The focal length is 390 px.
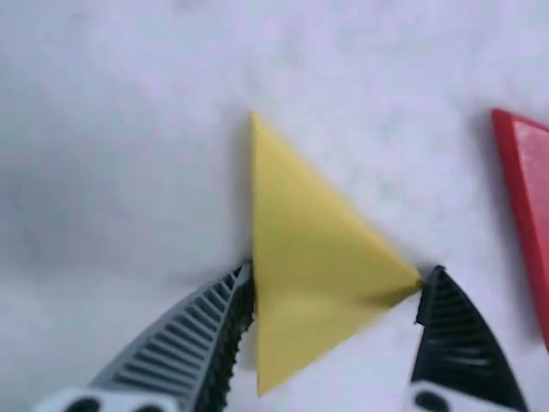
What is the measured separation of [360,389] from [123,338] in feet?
0.280

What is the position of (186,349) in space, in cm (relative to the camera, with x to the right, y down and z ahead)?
(-2.0, 3.2, 8.7)

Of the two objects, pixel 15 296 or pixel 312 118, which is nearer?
pixel 312 118

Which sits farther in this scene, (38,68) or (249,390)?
(249,390)

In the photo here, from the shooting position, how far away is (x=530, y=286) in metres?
0.119

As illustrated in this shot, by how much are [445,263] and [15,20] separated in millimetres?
123

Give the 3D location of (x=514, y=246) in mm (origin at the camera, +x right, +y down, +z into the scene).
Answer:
(69, 11, 112)

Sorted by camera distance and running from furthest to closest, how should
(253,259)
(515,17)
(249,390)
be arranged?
(249,390), (253,259), (515,17)

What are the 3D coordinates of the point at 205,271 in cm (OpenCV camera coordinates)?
(-2.0, 1.9, 11.3)

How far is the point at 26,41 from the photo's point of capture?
8.1 cm

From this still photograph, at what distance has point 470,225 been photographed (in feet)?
0.354

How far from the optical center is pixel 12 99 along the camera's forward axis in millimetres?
87

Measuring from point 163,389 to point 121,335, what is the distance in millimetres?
53

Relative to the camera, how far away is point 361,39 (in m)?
0.083

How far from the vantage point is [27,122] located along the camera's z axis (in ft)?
0.294

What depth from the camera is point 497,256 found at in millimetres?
114

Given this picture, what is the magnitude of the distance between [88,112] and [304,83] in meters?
0.050

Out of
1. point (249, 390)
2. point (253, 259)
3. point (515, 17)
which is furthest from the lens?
point (249, 390)

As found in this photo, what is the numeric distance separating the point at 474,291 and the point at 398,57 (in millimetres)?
77

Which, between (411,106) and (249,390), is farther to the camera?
(249,390)

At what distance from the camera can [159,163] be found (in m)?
0.096

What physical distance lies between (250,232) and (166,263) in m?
0.026

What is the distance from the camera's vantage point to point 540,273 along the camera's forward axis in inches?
4.28
